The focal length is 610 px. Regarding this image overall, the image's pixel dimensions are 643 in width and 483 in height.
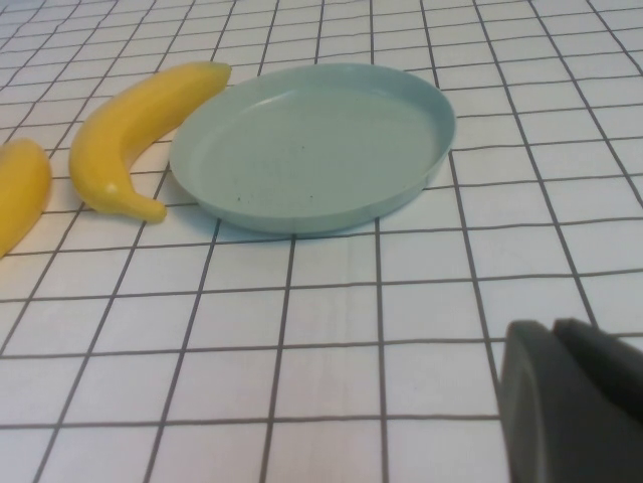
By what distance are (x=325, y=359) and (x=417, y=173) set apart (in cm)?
14.5

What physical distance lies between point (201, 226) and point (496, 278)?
174 mm

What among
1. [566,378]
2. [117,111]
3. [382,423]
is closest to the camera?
[566,378]

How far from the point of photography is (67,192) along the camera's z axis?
16.25 inches

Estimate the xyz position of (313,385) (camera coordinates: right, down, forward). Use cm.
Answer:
(-0.3, 5.9, 27.2)

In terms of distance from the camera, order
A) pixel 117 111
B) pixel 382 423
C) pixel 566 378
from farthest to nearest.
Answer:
pixel 117 111 → pixel 382 423 → pixel 566 378

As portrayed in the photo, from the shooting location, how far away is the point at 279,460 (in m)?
0.247

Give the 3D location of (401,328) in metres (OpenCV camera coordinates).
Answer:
(0.039, 0.035, 0.290)

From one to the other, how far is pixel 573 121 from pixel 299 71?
0.198 meters

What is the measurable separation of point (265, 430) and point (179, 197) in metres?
0.186

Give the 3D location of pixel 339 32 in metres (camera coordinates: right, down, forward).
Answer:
(0.018, -0.200, 0.553)

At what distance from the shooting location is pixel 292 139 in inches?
16.59

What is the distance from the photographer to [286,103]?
45.9 centimetres

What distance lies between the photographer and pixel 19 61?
0.598 meters

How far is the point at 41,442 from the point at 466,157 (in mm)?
283

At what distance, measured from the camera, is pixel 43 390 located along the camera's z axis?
290 mm

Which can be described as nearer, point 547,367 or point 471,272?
point 547,367

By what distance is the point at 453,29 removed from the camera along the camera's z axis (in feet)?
1.730

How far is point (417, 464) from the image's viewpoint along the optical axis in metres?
0.239

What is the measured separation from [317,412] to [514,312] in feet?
0.344

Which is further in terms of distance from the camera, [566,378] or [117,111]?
[117,111]

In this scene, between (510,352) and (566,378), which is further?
(510,352)

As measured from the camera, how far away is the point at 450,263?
31.8cm
